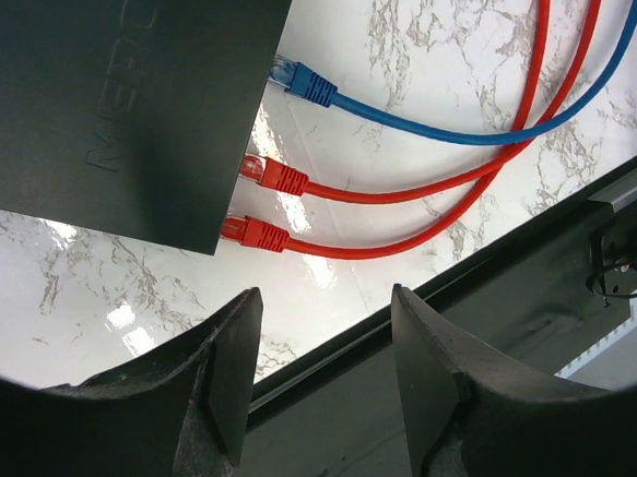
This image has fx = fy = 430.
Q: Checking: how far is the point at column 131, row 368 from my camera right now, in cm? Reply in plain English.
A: Close to 8.1 cm.
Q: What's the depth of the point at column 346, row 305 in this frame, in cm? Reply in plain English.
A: Somewhere near 24.9 cm.
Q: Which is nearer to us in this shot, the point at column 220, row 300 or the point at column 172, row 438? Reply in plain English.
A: The point at column 172, row 438.
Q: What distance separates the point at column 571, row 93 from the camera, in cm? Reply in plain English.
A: About 27.3 cm from the camera.
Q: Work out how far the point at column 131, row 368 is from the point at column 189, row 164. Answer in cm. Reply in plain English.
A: The distance is about 10.7 cm.
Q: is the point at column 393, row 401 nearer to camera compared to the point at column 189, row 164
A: No
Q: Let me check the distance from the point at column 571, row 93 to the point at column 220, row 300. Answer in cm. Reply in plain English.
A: I get 25.5 cm.
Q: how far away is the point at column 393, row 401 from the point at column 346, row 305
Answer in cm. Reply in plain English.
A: 8.1 cm
